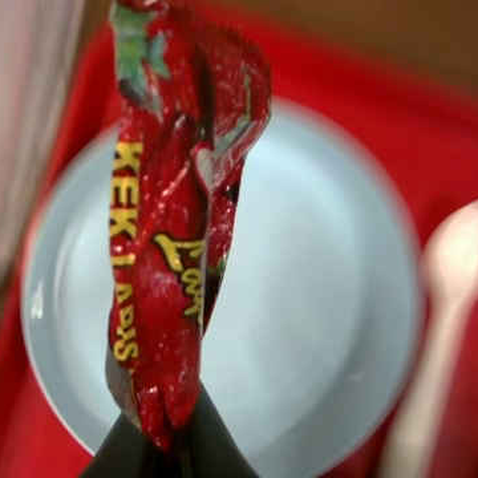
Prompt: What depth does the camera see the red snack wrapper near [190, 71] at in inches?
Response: About 2.2 inches

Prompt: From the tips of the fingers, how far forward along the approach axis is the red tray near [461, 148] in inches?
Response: About 6.5 inches

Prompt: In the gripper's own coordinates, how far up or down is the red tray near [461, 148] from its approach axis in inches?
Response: 0.5 inches up

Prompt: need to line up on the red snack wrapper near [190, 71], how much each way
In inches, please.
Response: 0.1 inches right, then 2.6 inches up

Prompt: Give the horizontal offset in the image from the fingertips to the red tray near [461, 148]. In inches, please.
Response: 6.3 inches right

